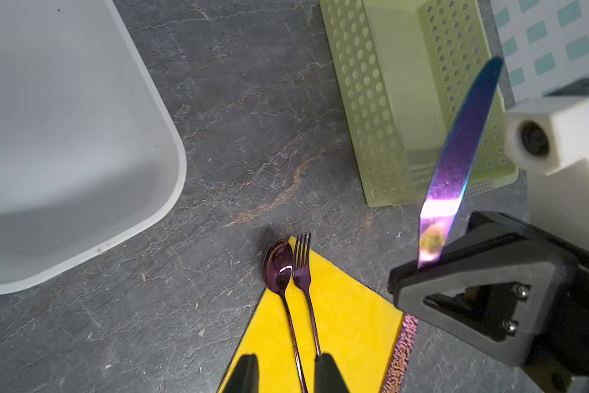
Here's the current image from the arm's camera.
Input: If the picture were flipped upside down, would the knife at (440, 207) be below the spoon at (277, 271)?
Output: yes
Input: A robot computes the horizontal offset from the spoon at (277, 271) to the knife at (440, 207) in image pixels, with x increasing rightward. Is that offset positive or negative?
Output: positive
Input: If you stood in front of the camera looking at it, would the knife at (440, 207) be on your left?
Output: yes
